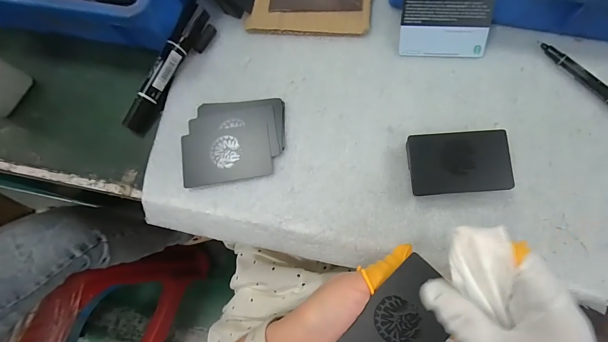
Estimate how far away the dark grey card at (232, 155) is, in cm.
28.9
